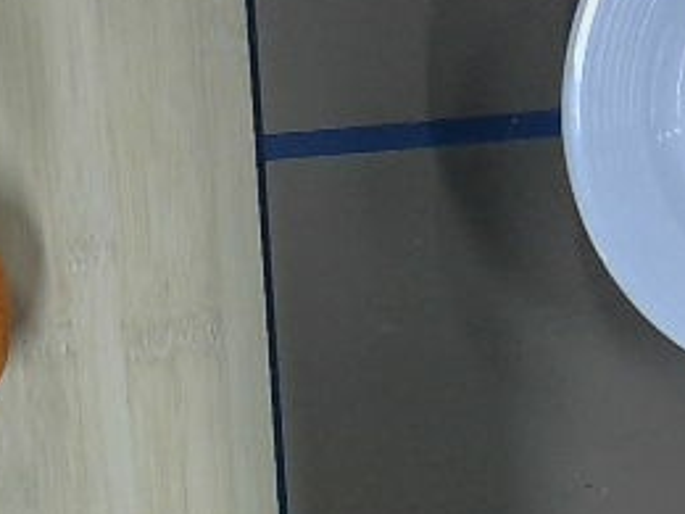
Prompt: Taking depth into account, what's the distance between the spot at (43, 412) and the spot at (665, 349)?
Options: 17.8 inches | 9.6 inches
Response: 9.6 inches

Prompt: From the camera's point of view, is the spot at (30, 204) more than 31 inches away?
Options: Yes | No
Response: No

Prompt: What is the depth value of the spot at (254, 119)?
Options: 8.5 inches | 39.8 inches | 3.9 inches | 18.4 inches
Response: 18.4 inches

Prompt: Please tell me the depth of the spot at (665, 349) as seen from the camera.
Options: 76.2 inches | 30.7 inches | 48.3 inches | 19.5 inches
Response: 19.5 inches

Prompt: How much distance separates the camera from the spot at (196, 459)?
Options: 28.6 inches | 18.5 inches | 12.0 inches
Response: 18.5 inches

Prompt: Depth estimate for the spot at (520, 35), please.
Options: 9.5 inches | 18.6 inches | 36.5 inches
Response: 18.6 inches

